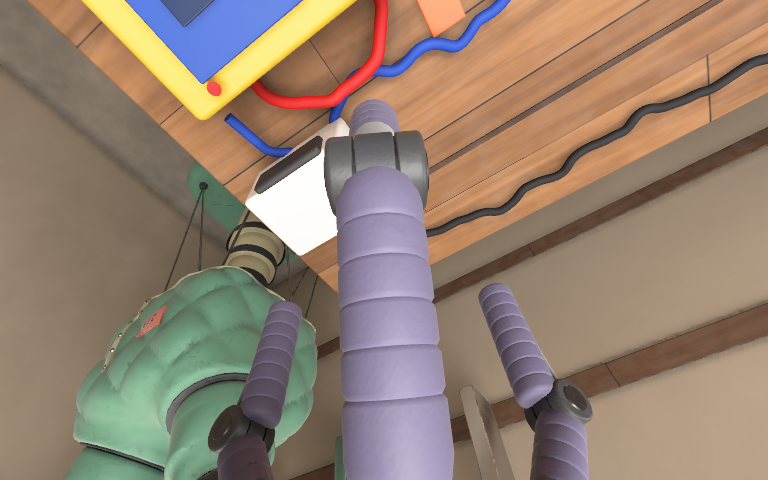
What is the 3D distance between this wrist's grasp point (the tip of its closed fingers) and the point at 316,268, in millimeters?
643

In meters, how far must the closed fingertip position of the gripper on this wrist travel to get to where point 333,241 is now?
0.59

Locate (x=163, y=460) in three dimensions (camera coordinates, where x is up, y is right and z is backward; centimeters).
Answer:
(-38.5, -38.5, -61.7)

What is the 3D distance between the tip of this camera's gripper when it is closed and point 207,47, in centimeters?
37.3

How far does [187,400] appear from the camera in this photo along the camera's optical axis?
0.53 meters

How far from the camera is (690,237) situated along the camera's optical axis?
31.57 inches

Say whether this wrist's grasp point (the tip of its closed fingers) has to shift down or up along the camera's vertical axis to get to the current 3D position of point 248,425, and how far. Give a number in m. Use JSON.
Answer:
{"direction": "down", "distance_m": 0.049}

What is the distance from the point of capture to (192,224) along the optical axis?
150.9cm

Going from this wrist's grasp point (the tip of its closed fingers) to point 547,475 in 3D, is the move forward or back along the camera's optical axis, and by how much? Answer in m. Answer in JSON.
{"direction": "back", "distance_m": 0.044}

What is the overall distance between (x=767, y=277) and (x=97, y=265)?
165.9 centimetres

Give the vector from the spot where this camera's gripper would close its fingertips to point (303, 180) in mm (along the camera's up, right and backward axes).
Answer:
(95, -118, -380)

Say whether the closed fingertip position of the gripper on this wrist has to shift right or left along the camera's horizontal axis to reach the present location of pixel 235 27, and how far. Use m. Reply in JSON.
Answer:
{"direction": "left", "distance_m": 0.155}

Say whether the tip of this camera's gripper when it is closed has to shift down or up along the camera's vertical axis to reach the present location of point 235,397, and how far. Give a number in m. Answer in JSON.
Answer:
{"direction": "down", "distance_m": 0.228}

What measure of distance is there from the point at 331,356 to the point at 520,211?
0.80m

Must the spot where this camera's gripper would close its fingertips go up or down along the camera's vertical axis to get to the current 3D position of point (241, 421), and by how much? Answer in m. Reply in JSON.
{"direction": "down", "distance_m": 0.047}

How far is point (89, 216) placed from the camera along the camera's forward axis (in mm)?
1134

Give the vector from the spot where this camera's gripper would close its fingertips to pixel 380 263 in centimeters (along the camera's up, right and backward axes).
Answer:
(0.5, -0.1, 8.6)

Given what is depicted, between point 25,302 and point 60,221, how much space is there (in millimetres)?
276

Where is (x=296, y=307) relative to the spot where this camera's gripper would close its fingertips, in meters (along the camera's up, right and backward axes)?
(-0.020, -0.037, -0.014)

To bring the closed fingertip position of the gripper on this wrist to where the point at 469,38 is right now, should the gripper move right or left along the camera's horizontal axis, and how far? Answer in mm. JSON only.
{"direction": "right", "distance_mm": 121}
